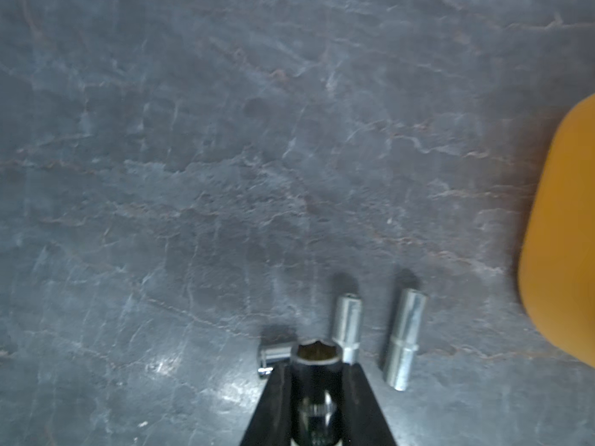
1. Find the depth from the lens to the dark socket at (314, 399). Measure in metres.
0.079 m
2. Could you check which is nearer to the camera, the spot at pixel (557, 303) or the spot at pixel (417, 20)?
the spot at pixel (557, 303)
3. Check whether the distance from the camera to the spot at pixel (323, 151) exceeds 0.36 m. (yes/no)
no
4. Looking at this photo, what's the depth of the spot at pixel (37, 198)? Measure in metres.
0.154 m
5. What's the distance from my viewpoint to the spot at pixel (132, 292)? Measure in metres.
0.156 m
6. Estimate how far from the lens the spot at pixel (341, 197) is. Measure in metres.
0.160 m
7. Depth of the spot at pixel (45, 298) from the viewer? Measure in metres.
0.155 m
